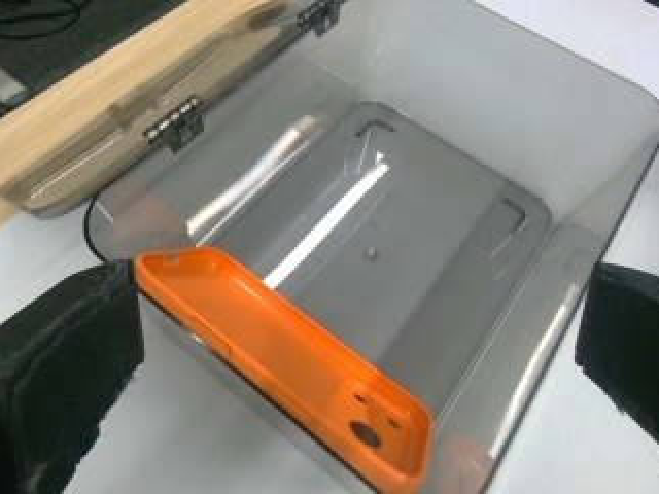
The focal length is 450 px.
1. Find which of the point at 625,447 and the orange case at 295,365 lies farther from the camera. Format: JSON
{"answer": "point at 625,447"}
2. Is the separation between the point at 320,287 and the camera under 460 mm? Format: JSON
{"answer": true}
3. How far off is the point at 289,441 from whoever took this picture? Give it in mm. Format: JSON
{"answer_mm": 228}
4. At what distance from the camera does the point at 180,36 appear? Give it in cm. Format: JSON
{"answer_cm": 38.3}
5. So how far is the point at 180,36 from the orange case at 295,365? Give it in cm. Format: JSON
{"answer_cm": 32.0}
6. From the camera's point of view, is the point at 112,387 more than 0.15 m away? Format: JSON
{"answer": false}
